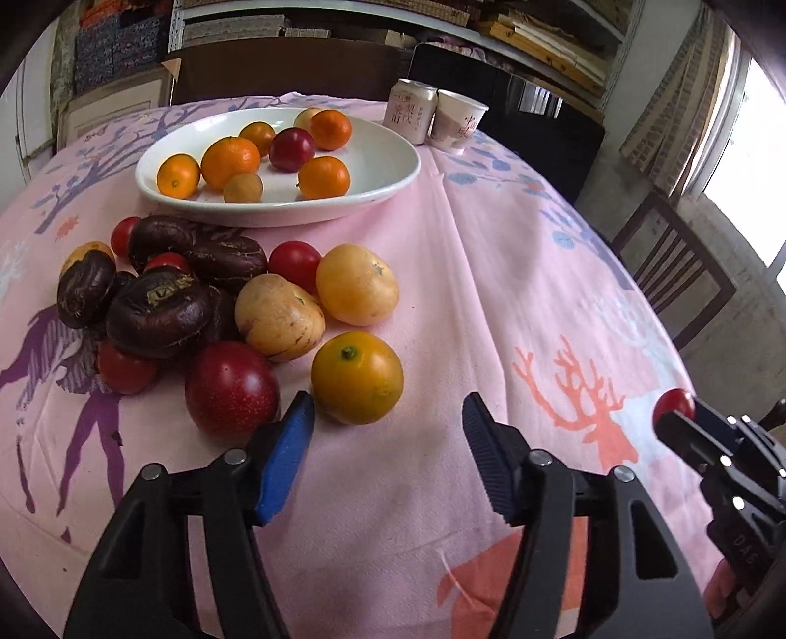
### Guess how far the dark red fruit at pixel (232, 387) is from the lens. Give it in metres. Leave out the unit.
0.089

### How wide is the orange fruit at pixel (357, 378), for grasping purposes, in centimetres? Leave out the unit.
3.6

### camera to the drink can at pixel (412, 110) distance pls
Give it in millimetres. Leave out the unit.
319

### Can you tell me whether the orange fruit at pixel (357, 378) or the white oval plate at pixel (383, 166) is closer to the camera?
orange fruit

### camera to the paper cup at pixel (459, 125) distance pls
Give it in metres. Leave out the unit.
0.335

